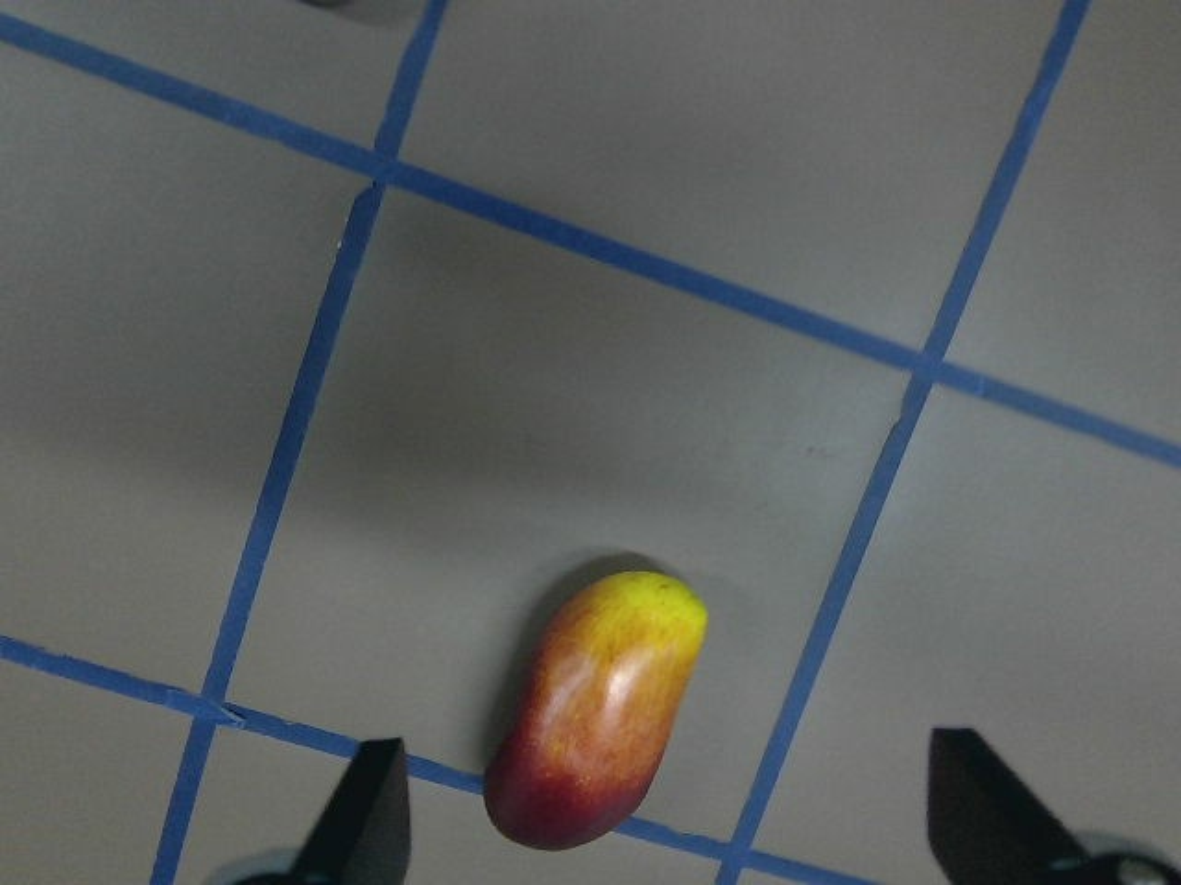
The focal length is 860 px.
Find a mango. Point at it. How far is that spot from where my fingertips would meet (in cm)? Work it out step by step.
Where the fingertips would meet: at (661, 752), depth ≈ 16.0 cm
Mango: at (572, 769), depth ≈ 31.3 cm
Ahead = object depth - fingertip depth = 31.3 - 16.0 = 15.3 cm
Right of the fingertips ≈ -2.1 cm
Down from the fingertips ≈ 6.1 cm
Straight-line distance = √(ahead² + right² + down²) = √(15.3² + (-2.1)² + 6.1²) = 16.6 cm
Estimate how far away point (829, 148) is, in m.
0.34
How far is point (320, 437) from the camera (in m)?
0.34
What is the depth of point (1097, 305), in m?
0.35
